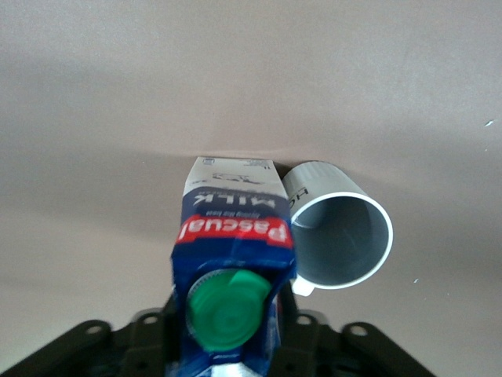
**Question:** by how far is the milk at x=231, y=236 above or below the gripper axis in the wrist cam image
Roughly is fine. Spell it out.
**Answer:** Up two inches

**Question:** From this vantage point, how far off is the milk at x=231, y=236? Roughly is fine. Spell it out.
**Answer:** Five inches

